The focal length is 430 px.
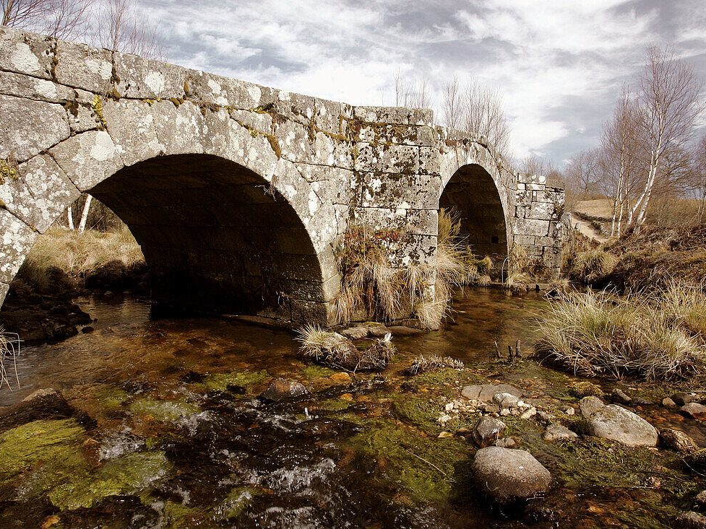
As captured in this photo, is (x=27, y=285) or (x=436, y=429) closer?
(x=436, y=429)

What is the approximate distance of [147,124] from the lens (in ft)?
11.6

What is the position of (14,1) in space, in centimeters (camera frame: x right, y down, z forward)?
(-819, -637, 993)

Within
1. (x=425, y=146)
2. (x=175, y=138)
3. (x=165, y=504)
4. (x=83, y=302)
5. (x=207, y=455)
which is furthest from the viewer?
(x=83, y=302)

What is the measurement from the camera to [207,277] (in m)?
6.37

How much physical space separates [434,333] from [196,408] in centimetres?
335

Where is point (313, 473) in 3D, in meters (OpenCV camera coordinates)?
(-0.23, 1.24, 2.53)

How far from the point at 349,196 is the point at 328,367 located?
232 centimetres

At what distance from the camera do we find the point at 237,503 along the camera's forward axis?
2.24m

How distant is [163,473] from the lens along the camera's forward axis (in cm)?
245

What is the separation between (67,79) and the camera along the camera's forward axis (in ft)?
10.0

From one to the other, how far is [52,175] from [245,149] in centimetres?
177

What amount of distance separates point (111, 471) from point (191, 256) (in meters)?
4.26

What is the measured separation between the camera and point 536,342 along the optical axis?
5228mm

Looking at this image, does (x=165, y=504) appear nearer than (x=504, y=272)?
Yes

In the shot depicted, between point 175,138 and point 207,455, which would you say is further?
point 175,138

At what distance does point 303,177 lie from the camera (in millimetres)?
4999

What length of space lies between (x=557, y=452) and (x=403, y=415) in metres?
1.07

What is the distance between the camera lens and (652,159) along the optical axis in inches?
726

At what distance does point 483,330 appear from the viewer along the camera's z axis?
6.18 m

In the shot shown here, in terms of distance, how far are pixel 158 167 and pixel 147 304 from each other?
11.3ft

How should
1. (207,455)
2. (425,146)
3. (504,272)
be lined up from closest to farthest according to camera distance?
(207,455) < (425,146) < (504,272)

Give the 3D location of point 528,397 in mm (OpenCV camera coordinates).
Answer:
(1475, 1120, 3652)
